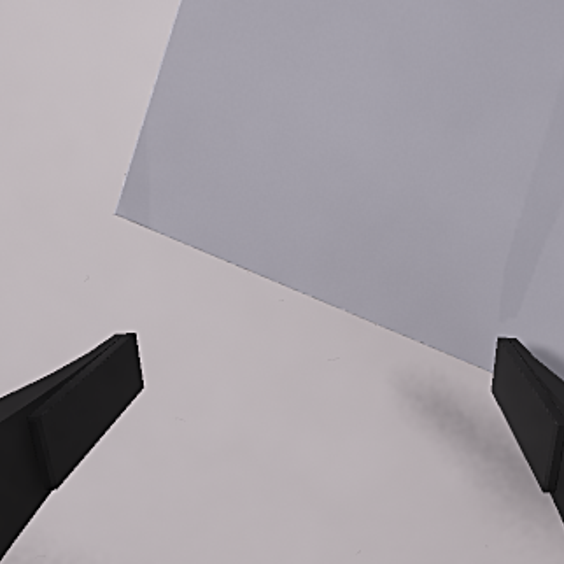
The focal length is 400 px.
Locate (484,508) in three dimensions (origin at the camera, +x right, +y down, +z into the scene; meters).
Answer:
(0.108, 0.117, 0.201)

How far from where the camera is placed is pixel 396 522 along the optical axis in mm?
213

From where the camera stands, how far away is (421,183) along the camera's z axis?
90mm

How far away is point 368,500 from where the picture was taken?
211 mm

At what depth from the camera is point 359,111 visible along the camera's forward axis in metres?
0.087

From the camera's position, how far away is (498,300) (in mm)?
97

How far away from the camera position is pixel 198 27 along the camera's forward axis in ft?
0.291

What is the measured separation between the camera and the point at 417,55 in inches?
3.17

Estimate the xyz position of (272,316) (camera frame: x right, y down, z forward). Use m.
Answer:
(0.000, 0.013, 0.183)

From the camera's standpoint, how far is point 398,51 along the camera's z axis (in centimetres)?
8.1
